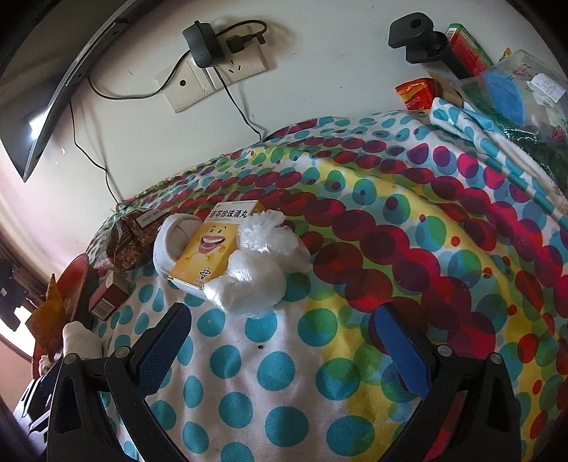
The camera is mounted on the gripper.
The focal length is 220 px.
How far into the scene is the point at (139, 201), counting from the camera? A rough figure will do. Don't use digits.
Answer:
forty-one centimetres
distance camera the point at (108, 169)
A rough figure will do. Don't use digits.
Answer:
thirty-seven centimetres
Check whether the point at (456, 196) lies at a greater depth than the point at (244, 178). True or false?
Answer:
false
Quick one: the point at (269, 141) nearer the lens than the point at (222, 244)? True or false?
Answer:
false
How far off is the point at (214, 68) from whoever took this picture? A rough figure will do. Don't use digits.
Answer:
twenty-four centimetres
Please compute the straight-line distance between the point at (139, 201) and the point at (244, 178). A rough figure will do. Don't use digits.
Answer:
thirty centimetres
